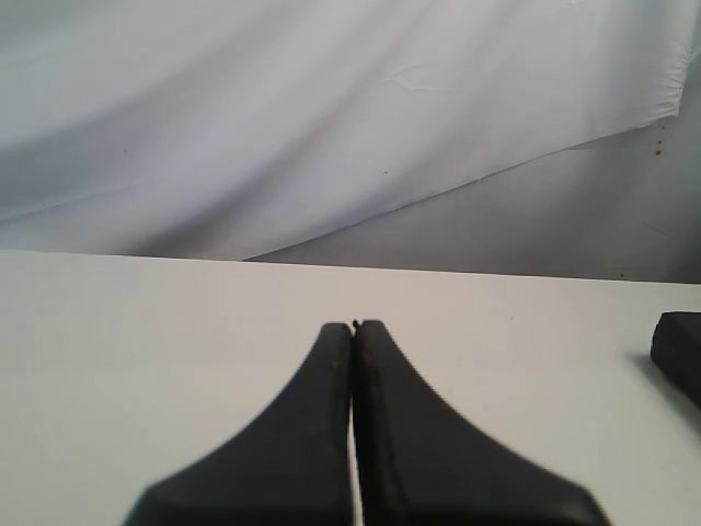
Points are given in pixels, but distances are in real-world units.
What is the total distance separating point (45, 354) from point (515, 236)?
808 mm

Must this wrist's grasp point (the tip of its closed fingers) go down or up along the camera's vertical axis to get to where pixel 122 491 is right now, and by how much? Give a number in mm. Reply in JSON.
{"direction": "down", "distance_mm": 134}

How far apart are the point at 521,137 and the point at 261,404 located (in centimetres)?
70.3

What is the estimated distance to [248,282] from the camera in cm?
65.3

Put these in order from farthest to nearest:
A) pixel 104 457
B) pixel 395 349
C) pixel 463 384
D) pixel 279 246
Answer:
pixel 279 246, pixel 463 384, pixel 104 457, pixel 395 349

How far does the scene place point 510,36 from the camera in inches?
34.71

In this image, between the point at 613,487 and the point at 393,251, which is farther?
the point at 393,251

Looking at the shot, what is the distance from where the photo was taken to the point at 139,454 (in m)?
0.389

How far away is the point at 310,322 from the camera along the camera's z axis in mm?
577

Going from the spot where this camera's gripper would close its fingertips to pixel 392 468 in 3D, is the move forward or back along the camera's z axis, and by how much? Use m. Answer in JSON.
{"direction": "back", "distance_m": 0.057}

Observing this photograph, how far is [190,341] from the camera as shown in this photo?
0.525 meters

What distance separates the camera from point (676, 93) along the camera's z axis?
0.909 metres

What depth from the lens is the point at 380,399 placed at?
83mm

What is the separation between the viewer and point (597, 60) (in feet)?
2.960

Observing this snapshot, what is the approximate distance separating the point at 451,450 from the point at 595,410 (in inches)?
18.93

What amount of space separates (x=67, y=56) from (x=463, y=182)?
67.8 cm

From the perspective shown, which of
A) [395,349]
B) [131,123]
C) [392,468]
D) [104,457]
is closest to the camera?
[392,468]

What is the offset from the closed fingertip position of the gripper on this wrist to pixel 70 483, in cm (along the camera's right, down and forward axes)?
(-18.6, 13.0, 24.1)

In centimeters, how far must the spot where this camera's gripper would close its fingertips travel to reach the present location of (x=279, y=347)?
42.1

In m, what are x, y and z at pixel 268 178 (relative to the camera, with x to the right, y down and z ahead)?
(-0.137, -0.104, 0.928)

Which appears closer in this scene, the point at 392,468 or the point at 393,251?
the point at 392,468

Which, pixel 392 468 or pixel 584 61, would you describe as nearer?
pixel 392 468

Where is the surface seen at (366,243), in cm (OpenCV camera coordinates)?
(3.4, 1.0, 100.5)

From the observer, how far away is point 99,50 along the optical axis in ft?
2.734

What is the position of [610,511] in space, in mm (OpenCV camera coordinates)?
(182, 190, 379)

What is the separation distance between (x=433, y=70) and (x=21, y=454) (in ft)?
2.499

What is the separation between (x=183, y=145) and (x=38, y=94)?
22.7 cm
